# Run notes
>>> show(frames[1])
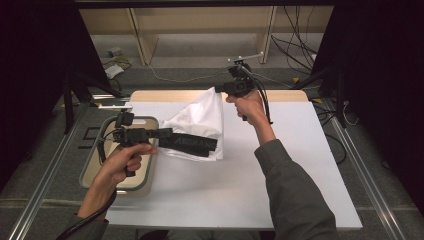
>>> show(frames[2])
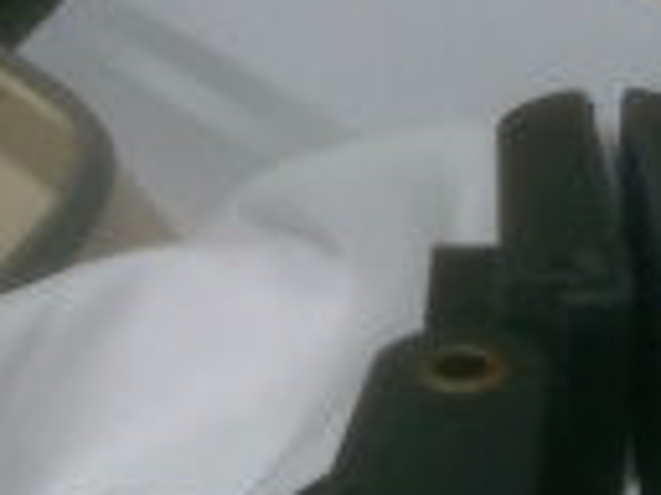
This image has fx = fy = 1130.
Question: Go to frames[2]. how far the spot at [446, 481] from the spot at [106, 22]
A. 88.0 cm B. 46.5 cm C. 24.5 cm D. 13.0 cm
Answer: B

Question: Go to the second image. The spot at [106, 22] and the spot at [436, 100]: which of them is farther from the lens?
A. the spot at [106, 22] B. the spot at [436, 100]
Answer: A

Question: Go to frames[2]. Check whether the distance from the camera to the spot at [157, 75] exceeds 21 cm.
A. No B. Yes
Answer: B

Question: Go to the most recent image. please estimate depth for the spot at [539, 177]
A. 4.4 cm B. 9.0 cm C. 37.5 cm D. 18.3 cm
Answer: B

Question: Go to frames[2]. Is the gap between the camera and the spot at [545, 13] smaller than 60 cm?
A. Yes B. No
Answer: A

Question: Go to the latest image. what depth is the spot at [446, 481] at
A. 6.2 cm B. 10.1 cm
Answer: A

